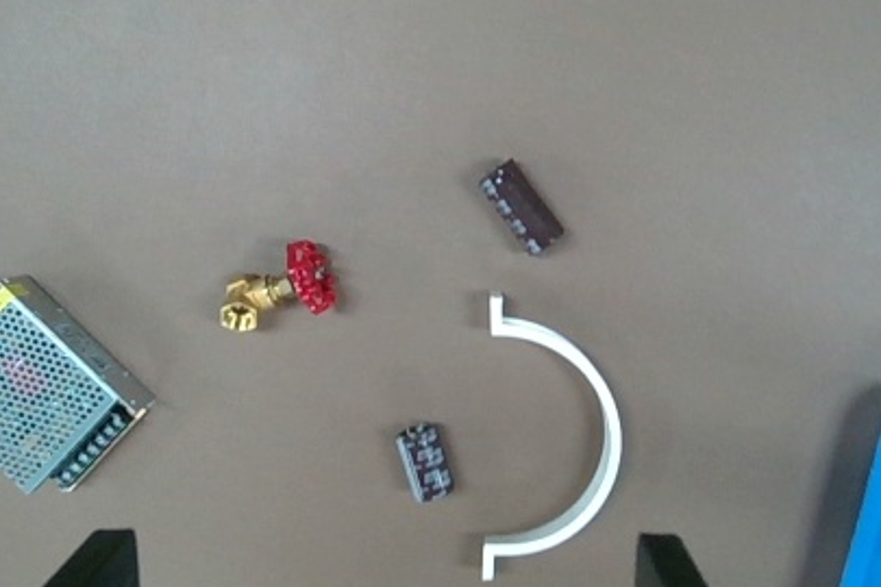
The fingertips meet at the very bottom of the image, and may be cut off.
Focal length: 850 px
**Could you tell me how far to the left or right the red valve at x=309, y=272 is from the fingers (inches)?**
2.9 in to the left

